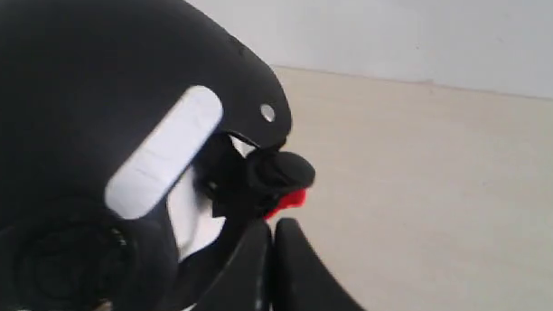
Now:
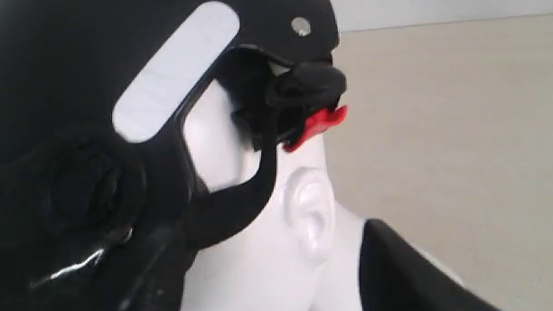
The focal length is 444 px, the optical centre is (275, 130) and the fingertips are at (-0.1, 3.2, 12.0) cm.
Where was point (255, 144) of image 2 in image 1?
[216, 211]
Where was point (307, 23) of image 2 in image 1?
[272, 109]
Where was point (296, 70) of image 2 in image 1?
[278, 162]
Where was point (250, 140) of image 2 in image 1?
[209, 206]
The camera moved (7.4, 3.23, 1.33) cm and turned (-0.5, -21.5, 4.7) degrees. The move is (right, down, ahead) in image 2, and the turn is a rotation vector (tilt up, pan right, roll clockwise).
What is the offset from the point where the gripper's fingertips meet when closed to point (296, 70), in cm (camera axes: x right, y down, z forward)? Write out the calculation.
Same point in image 1: (278, 162)
Lens distortion: small
With the camera's turn undone = (278, 162) rotated by (0.5, 21.5, -4.7) degrees = (456, 153)
Disparity in x = 456 - 296 = 160 px
Pixels from centre = 456 - 275 = 181 px
Depth = (focal length * move right - pixels from centre * move ahead) / disparity = (444 * 7.4 - 181 * 1.33) / 160 = (3285.6 - 240.73) / 160 = 3044.87 / 160 = 19.0 cm
Right of the camera = (x - centre x) * depth / focal length = (296 - 275) * 19.0 / 444 = 0.9 cm
Down from the camera = (y - centre y) * depth / focal length = (70 - 130) * 19.0 / 444 = -2.6 cm
From the fingertips = (right, down, depth) - fingertips = (0.9, -2.6, 19.0) - (-0.1, 3.2, 12.0) = (1.0, -5.8, 7.0) cm
Between the fingers? no
